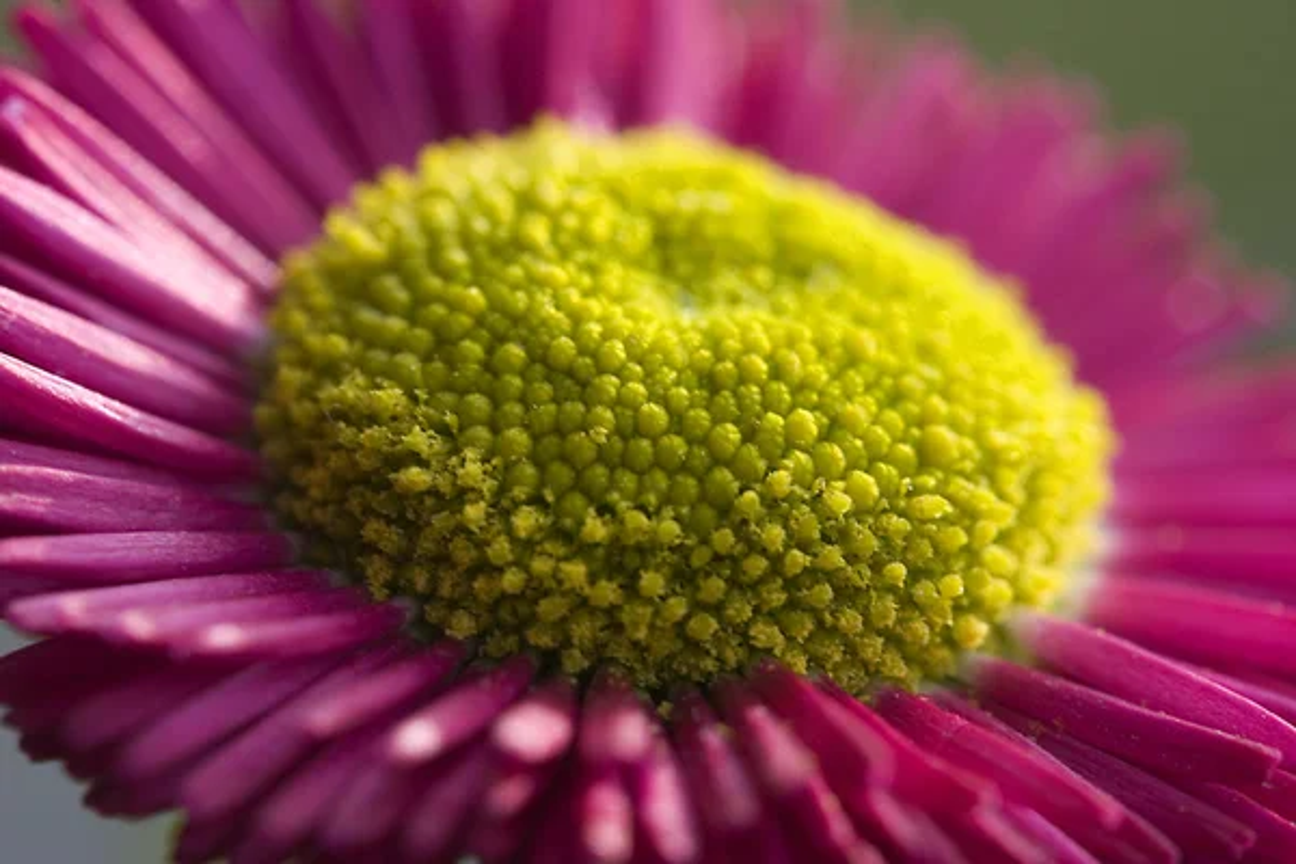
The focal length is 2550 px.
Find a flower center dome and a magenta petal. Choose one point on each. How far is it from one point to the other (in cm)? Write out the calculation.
Flower center dome: pixel (672, 415), depth ≈ 3.6 cm
Magenta petal: pixel (1124, 726), depth ≈ 3.5 cm
Gap in the image plane ≈ 0.7 cm
Depth gap = 3.6 - 3.5 = 0.1 cm
Distance = sqrt(gap in the image plane^2 + depth gap^2) = sqrt(0.7^2 + 0.1^2) = 0.7 cm
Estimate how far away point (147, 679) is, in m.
0.032
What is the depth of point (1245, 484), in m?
0.043
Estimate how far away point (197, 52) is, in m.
0.041
